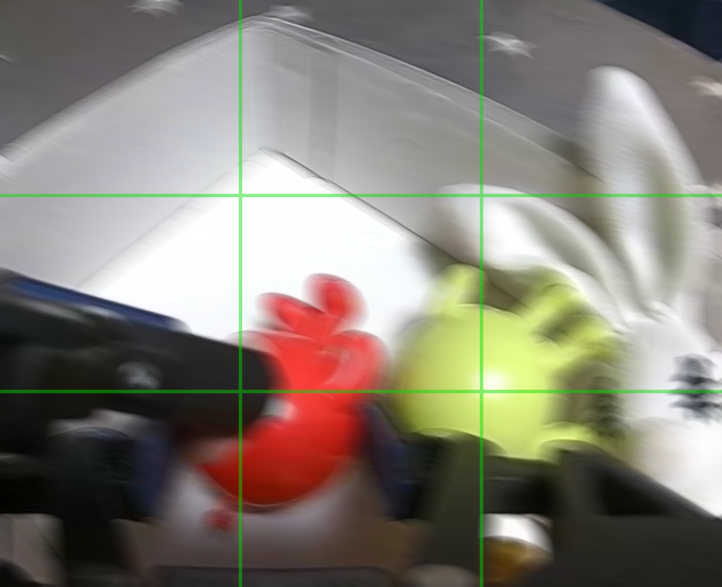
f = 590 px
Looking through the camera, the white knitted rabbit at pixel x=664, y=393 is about 143 mm away.
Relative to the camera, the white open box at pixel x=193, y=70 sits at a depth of 195 mm.
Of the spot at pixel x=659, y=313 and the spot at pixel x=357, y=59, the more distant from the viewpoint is the spot at pixel x=357, y=59.
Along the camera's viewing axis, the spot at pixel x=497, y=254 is 177 mm out.
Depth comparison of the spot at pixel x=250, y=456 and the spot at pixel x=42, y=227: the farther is the spot at pixel x=42, y=227.
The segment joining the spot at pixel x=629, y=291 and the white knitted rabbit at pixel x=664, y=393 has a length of 33 mm.
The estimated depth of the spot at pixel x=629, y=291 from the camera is 161 mm.
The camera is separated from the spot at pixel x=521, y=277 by 180 mm.
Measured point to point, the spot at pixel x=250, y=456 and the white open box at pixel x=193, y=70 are 141 mm apart.
